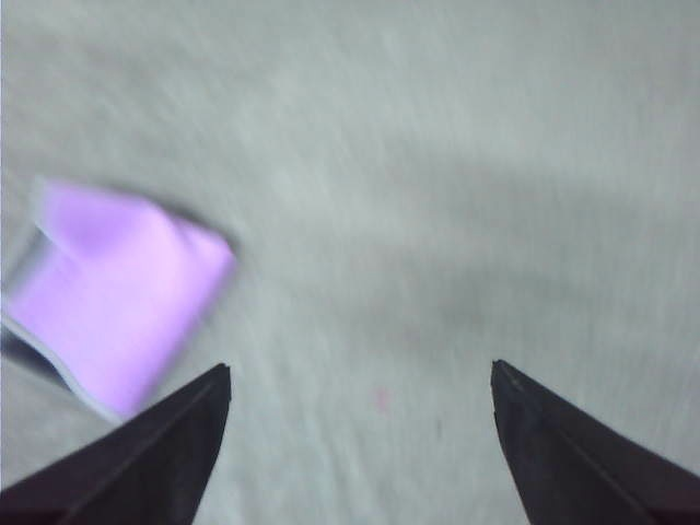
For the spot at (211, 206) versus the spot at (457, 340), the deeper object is the spot at (211, 206).
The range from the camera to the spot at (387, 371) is 30 cm.
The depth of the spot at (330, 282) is 33 cm.
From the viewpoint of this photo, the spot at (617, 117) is 34 cm away.
